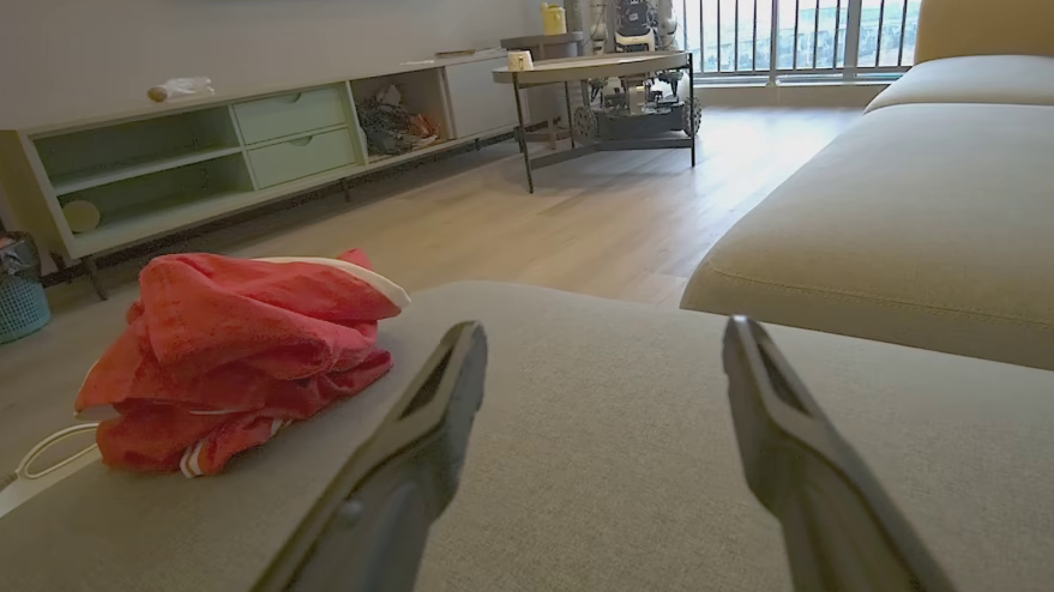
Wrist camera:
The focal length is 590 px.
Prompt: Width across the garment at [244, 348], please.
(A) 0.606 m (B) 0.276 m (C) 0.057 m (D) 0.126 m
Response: D

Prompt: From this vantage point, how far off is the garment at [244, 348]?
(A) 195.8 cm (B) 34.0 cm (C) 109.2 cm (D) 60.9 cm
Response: B

